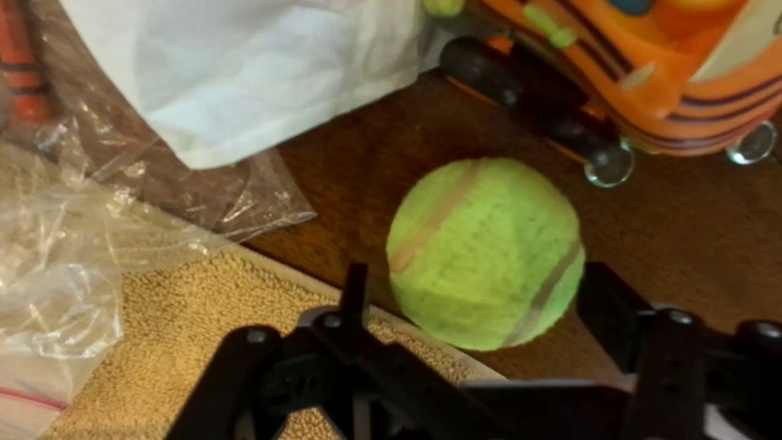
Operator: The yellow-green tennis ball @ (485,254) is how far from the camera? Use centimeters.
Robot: approx. 14 cm
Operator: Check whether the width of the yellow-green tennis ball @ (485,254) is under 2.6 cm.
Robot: nope
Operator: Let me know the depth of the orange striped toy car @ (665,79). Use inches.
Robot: approx. 4 in
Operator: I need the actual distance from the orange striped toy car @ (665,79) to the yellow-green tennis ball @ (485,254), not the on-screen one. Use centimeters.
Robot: approx. 6 cm
